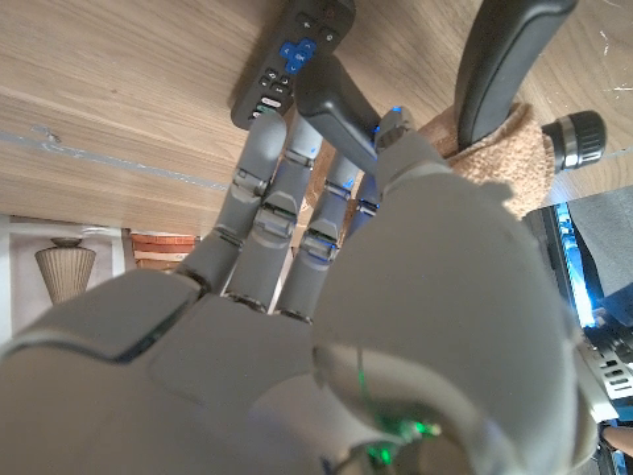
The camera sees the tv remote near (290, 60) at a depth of 20.7 centimetres.
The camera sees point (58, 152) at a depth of 32.1 centimetres.
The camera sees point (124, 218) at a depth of 52.1 centimetres.
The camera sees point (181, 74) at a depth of 23.6 centimetres.
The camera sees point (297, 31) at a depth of 18.7 centimetres.
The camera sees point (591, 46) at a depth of 24.4 centimetres.
